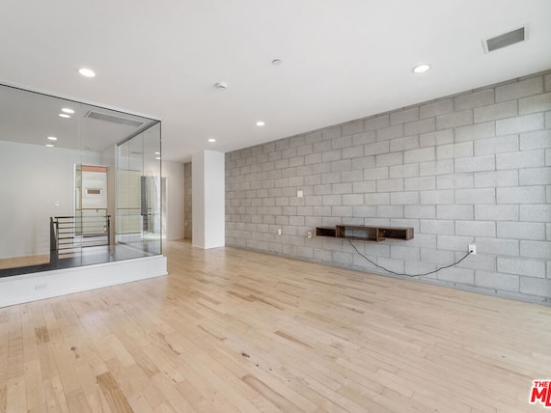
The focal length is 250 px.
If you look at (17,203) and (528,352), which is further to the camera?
(17,203)

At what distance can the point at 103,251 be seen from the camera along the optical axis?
4.02 meters

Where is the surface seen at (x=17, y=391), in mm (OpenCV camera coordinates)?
(-1638, 1173, 1553)

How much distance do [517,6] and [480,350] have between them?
8.90 ft

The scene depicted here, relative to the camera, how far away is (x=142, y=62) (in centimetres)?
258

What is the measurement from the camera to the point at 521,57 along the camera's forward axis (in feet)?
8.97

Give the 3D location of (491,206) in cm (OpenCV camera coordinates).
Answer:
(276, 0, 334)

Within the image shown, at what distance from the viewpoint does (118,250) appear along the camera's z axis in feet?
13.8

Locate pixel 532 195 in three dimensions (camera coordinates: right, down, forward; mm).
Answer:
(3025, -132, 3095)

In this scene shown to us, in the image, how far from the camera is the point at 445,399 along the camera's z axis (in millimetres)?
1568

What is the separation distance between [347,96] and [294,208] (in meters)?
2.62

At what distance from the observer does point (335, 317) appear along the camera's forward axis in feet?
8.76

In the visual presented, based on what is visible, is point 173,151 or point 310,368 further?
point 173,151

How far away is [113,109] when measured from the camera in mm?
3809

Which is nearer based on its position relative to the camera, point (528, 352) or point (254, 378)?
point (254, 378)

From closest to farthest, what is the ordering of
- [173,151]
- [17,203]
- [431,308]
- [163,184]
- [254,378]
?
[254,378] → [431,308] → [17,203] → [173,151] → [163,184]

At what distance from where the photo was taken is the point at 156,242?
4.36m

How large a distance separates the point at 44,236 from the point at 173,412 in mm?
3770

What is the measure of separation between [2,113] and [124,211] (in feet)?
6.91

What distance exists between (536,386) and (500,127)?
291cm

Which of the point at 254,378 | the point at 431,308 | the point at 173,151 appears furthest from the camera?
the point at 173,151

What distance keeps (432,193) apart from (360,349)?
2703 mm

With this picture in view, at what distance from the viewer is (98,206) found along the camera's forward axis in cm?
407
